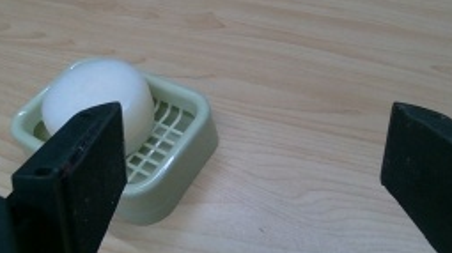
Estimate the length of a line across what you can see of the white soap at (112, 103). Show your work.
Physical size ≈ 6.6 cm
Endpoints: (50, 88), (153, 114)
Size in the image = √((153 - 50)² + (114 - 88)²) = 106 px
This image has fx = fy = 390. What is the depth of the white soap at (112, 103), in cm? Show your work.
Distance = focal length × physical size / size in the image = 390 × 6.6 / 106 = 24.3 cm
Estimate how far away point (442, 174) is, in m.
0.079
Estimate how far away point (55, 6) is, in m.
0.405
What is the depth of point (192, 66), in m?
0.318
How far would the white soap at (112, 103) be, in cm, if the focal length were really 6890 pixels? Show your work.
Distance = focal length × physical size / size in the image = 6890 × 6.6 / 106 = 429.0 cm
